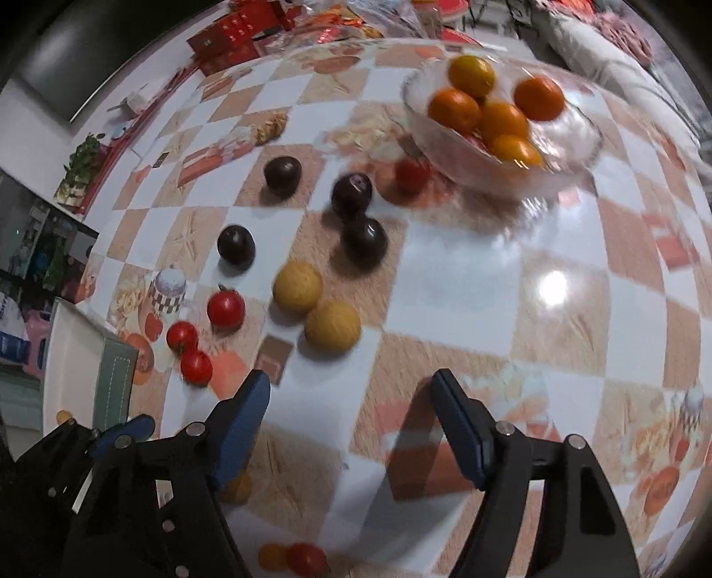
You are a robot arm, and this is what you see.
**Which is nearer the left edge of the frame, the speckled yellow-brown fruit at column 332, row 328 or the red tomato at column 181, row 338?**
the red tomato

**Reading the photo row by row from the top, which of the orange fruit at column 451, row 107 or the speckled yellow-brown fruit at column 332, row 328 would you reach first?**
the orange fruit

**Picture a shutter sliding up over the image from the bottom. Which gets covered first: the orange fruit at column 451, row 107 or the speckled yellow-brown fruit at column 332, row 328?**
the speckled yellow-brown fruit

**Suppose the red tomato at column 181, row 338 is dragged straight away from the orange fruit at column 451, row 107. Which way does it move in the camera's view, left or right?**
left

